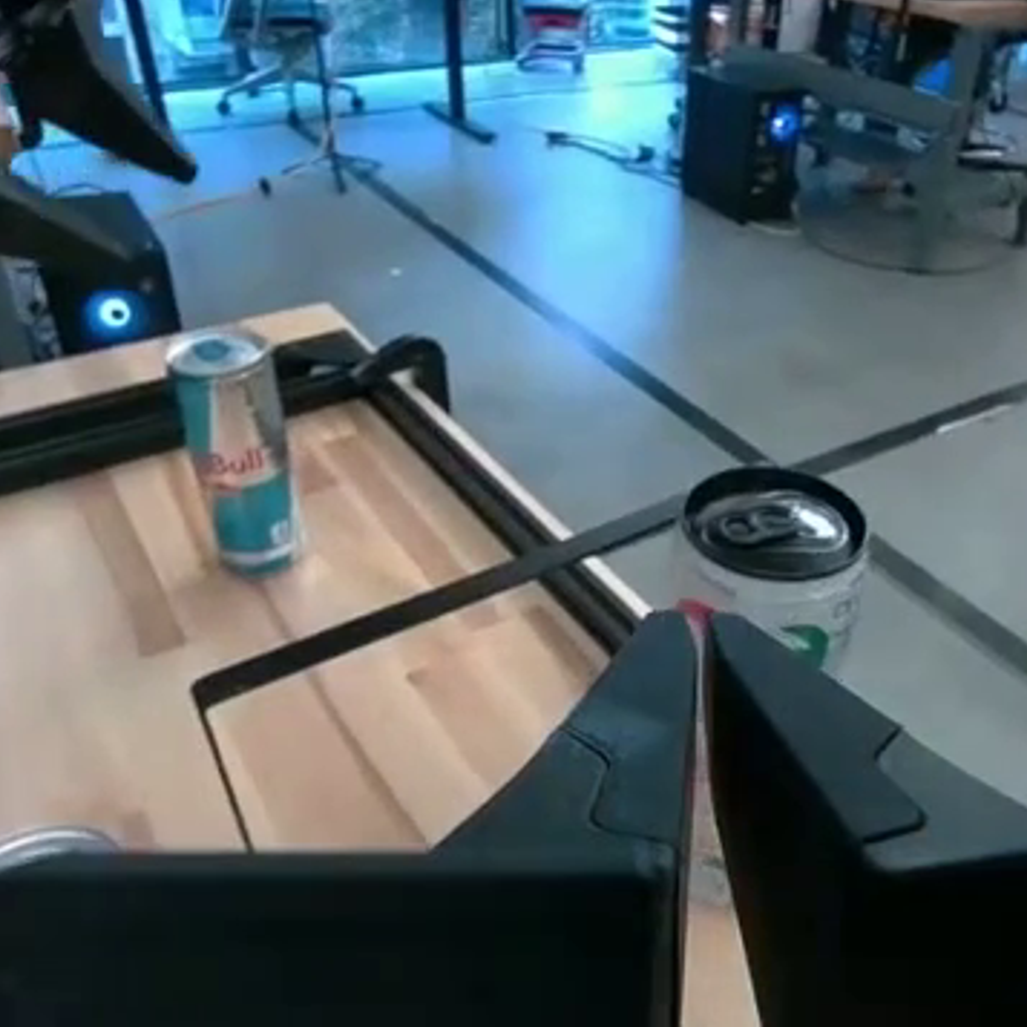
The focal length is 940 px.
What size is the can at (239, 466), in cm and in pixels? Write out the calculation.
Real span ≈ 13.9 cm
Opposite edges: (214, 333), (260, 573)
Apparent span = sqrt((260 - 214)^2 + (573 - 333)^2) = 244 px
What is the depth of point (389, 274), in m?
3.035
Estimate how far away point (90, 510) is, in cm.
59.8
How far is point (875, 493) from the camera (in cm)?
209.3
